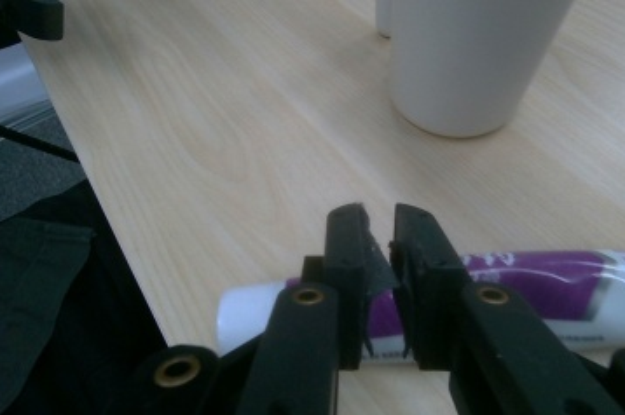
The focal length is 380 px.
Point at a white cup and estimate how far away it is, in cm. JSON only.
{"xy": [468, 44], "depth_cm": 14.2}
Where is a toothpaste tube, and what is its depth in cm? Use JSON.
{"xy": [613, 299], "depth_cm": 12.3}
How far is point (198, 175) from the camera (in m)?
0.193
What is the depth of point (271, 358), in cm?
5.6
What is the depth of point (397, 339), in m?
0.112
